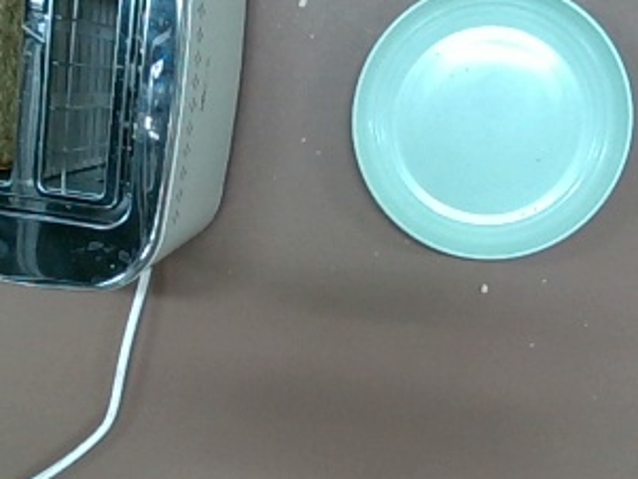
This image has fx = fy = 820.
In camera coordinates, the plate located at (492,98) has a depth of 60 centimetres.
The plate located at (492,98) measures 20 centimetres across.
